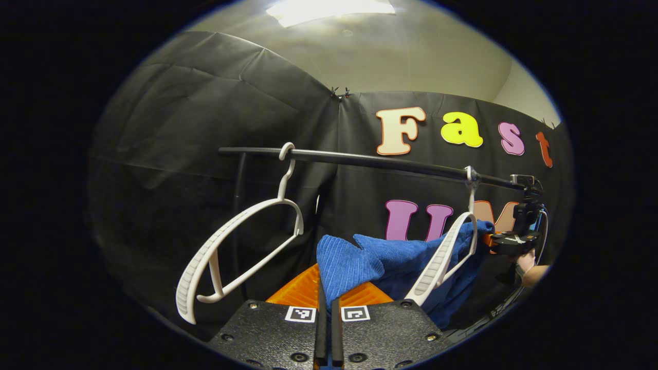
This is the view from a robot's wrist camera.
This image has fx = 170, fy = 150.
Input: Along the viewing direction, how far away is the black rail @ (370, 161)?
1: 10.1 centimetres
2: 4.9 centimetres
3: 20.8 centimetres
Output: 3
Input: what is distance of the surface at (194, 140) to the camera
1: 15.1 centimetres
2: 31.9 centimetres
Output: 2
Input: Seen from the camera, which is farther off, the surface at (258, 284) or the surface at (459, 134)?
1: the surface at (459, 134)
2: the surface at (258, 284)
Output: 1
